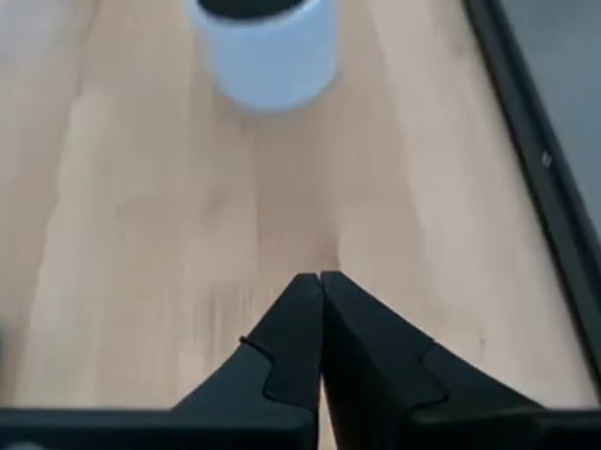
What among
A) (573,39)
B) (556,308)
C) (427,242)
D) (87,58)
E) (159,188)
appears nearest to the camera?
(556,308)

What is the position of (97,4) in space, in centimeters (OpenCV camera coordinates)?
(-17.8, -19.4, 46.1)

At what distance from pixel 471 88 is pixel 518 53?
1.38 inches

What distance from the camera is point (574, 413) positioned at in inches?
1.45

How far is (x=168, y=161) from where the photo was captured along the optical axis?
366mm

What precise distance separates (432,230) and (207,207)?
0.137 metres

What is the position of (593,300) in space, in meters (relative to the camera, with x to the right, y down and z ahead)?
(0.141, 0.036, 0.276)

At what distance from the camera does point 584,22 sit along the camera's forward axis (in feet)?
4.948

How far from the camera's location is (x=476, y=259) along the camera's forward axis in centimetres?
30.9

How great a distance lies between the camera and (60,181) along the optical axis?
368 mm

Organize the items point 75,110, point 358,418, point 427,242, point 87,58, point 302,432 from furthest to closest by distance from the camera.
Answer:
1. point 87,58
2. point 75,110
3. point 427,242
4. point 358,418
5. point 302,432

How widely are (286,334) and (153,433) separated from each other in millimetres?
43

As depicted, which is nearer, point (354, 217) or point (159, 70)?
point (354, 217)

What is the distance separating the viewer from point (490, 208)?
0.323 metres

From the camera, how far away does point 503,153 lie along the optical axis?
33.9 centimetres

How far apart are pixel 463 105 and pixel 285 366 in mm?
326

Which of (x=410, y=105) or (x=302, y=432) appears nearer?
(x=302, y=432)

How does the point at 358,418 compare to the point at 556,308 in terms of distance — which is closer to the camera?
the point at 358,418

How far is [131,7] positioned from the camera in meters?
0.454

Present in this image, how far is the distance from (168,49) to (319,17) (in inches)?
5.92

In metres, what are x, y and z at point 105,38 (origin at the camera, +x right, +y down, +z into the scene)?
(-0.162, -0.155, 0.438)

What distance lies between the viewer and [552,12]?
5.056 ft

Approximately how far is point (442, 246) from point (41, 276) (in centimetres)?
24.3
